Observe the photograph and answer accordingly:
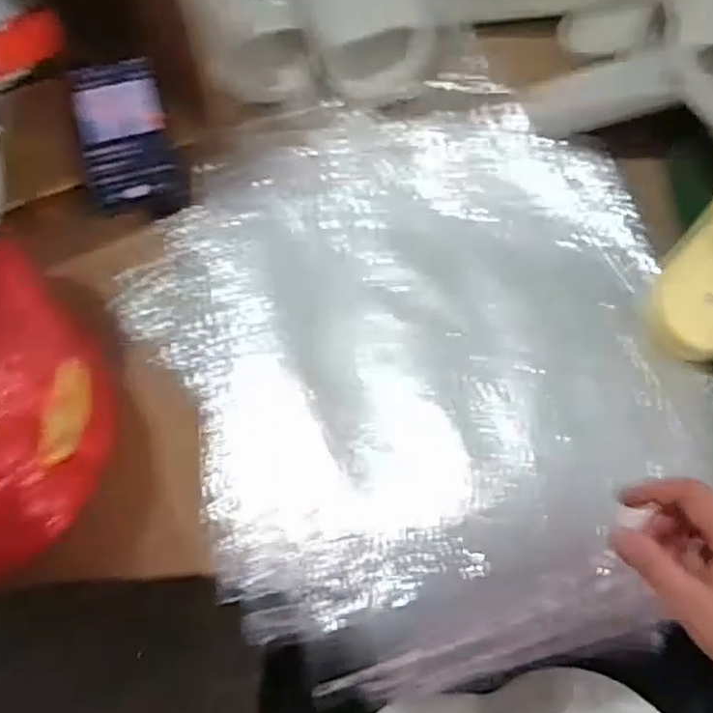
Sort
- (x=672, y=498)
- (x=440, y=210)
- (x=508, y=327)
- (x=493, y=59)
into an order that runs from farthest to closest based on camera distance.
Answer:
(x=493, y=59) > (x=440, y=210) > (x=508, y=327) > (x=672, y=498)

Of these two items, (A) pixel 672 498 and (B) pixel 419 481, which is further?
(B) pixel 419 481

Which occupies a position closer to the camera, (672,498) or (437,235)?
(672,498)

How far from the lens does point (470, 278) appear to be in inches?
23.29

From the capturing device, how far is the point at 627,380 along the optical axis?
1.727 ft

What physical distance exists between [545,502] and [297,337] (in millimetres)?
230

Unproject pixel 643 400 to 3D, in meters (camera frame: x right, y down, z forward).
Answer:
(0.216, 0.033, 0.516)

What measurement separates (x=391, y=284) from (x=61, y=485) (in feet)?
0.937

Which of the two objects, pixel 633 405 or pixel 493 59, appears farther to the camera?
pixel 493 59

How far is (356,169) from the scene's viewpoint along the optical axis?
66.5cm

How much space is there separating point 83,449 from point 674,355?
0.455m

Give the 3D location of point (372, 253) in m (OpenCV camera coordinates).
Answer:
(0.017, -0.083, 0.613)

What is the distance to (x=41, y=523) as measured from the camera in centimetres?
52.1

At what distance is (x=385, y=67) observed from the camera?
2.426 feet

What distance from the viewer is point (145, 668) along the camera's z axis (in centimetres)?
114.9

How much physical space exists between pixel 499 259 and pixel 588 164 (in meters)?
0.126

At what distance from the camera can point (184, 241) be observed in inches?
25.69

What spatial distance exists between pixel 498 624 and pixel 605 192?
1.218 feet

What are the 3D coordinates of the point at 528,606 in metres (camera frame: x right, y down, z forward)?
(0.116, 0.167, 0.460)

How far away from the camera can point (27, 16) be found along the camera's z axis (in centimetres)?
77.6

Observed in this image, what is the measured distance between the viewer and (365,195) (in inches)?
25.52

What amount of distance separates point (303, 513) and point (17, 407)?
0.187 metres

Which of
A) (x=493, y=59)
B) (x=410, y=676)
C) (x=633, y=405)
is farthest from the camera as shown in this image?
(x=493, y=59)
